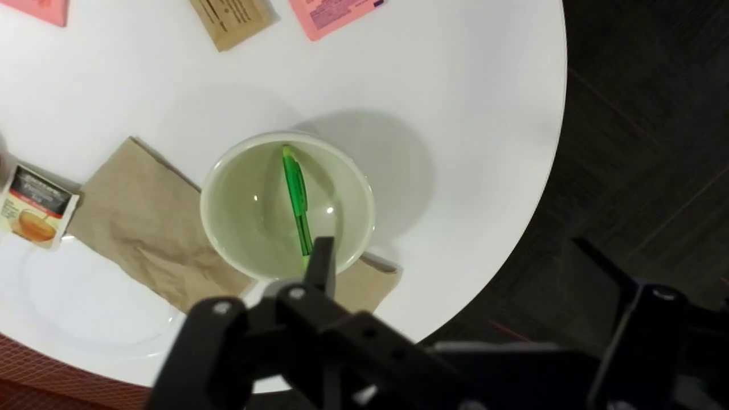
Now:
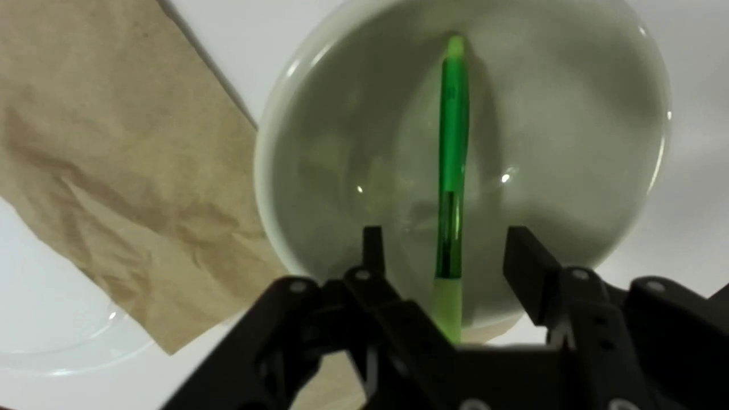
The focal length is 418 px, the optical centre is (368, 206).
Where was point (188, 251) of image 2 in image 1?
[201, 272]
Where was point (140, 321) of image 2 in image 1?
[185, 312]
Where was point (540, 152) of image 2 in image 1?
[347, 192]
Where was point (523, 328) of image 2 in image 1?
[413, 286]
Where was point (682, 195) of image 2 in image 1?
[464, 190]
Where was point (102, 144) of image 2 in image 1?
[151, 228]
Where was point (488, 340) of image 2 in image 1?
[394, 297]
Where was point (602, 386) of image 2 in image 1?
on the gripper
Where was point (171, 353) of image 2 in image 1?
hidden
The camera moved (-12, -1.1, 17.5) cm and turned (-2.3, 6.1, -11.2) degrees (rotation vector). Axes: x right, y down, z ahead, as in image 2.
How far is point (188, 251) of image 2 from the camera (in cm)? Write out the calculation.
In image 1: (201, 272)
Lens distortion: small
With the camera's turn undone = (201, 272) rotated by (2.3, -6.1, 11.2) degrees = (139, 218)
Disparity in x = 139 - 188 = -49 px
Pixels from centre = 139 - 368 = -229 px
Depth = (focal length × move right - pixels from centre × move ahead) / disparity = (418 × (-12) - (-229) × 17.5) / (-49) = (-5016 - (-4007.5)) / (-49) = -1008.5 / (-49) = 20.6 cm
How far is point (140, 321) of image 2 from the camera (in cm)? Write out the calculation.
In image 1: (185, 312)
Lens distortion: small
With the camera's turn undone = (185, 312) rotated by (2.3, -6.1, 11.2) degrees = (114, 256)
Disparity in y = 256 - 321 = -65 px
Pixels from centre = 256 - 206 = 50 px
Depth = (focal length × move down - pixels from centre × move ahead) / disparity = (418 × (-1.1) - 50 × 17.5) / (-65) = (-459.8 - 875) / (-65) = -1334.8 / (-65) = 20.5 cm
